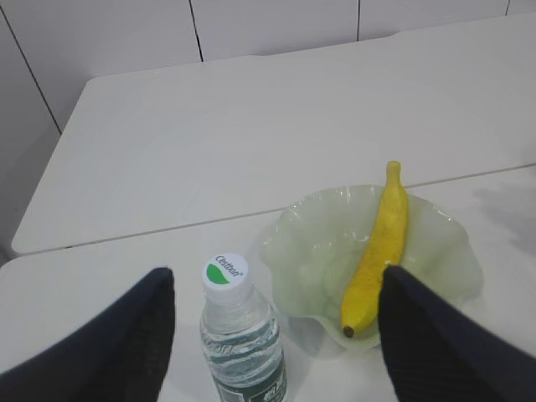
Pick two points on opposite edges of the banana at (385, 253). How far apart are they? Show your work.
Physical size ≈ 3.8 cm
Endpoints: (366, 247), (400, 258)
Size in the image = √((400 − 366)² + (258 − 247)²) = 36 px
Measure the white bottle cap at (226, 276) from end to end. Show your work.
Physical size ≈ 3.2 cm
Endpoints: (222, 254), (231, 303)
Size in the image = √((231 − 222)² + (303 − 254)²) = 50 px
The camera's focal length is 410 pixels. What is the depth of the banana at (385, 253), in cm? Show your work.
Distance = focal length × physical size / size in the image = 410 × 3.8 / 36 = 43.3 cm
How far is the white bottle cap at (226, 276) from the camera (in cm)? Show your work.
Distance = focal length × physical size / size in the image = 410 × 3.2 / 50 = 26.2 cm
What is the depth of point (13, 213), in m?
1.22
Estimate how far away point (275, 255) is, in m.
0.45
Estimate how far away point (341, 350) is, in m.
0.40
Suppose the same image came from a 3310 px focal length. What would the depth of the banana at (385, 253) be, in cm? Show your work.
Distance = focal length × physical size / size in the image = 3310 × 3.8 / 36 = 349.4 cm
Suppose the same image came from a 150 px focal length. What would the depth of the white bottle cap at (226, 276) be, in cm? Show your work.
Distance = focal length × physical size / size in the image = 150 × 3.2 / 50 = 9.6 cm
